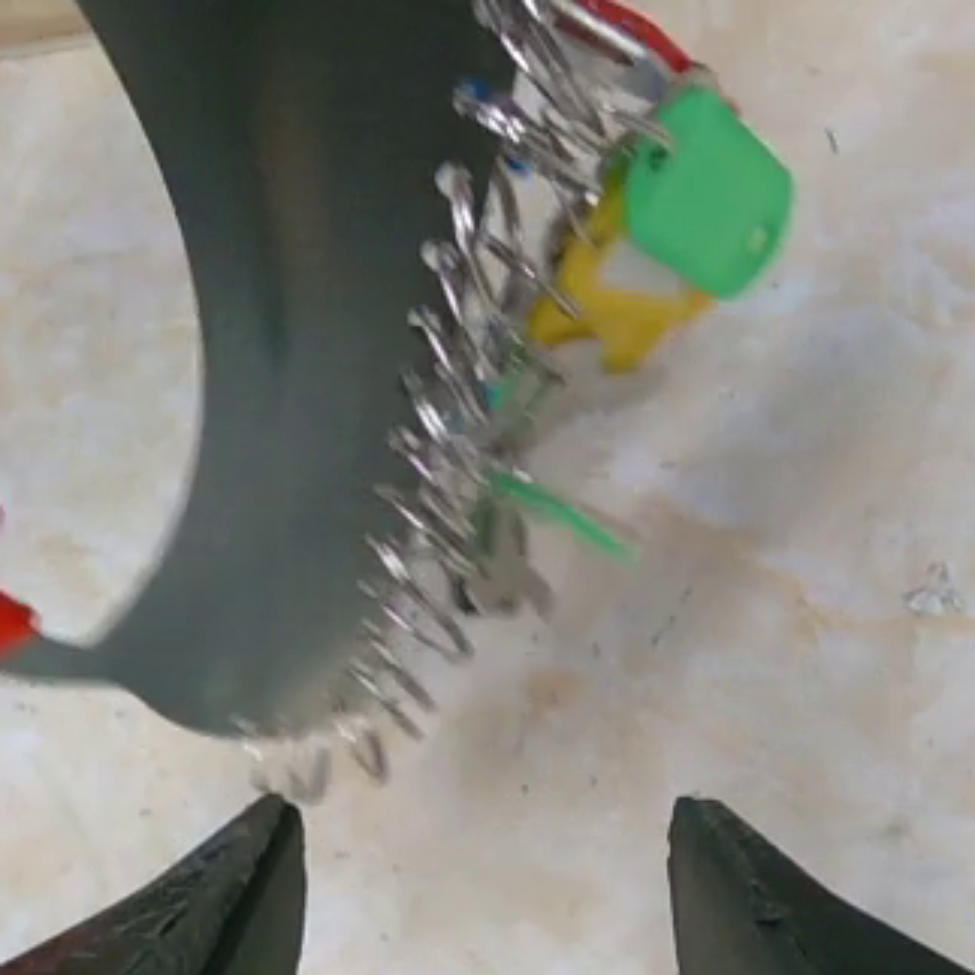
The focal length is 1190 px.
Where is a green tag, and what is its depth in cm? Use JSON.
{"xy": [710, 200], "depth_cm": 15.6}
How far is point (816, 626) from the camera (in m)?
0.260
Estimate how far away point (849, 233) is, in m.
0.280
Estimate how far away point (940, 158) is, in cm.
27.7
